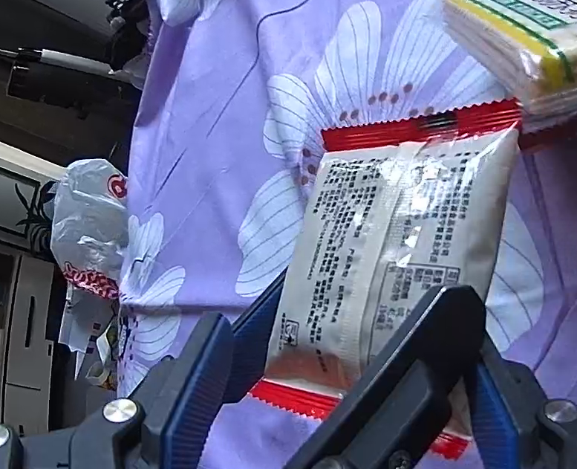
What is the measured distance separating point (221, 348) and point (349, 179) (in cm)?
6.1

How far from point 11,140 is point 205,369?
2.255 metres

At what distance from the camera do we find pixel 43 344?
5.801 ft

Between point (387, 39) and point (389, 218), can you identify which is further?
point (387, 39)

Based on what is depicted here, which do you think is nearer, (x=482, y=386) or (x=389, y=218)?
(x=482, y=386)

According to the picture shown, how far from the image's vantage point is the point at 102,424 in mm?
77

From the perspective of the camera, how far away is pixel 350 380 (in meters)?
0.116

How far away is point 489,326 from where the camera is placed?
16.8 cm

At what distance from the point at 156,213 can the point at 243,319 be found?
12.14 inches

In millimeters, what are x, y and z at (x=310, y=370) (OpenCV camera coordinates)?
(6, 38, 125)

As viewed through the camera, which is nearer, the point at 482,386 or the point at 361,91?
the point at 482,386

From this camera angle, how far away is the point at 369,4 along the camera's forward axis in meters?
0.278

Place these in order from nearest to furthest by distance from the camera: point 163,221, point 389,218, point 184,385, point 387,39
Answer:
point 184,385 < point 389,218 < point 387,39 < point 163,221

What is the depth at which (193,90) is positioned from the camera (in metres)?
0.439

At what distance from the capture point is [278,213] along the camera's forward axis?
11.43 inches

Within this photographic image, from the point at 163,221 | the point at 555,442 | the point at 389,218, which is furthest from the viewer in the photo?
the point at 163,221

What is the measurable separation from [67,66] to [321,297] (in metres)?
1.293

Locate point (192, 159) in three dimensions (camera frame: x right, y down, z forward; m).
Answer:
(-0.086, -0.066, 0.397)

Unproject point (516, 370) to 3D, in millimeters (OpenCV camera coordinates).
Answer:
(48, 30, 87)

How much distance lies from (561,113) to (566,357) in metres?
0.089

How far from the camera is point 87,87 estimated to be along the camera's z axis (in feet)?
3.935

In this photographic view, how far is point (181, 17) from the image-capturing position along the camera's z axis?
49.1cm

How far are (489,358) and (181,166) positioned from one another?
36.1cm
